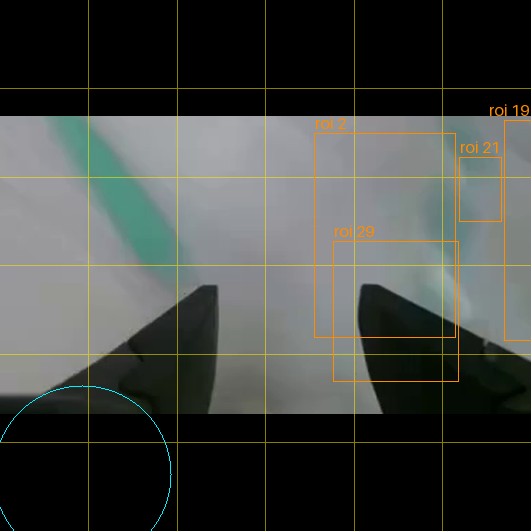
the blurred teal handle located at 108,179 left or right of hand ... left
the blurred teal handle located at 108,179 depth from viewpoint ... 22.6 centimetres
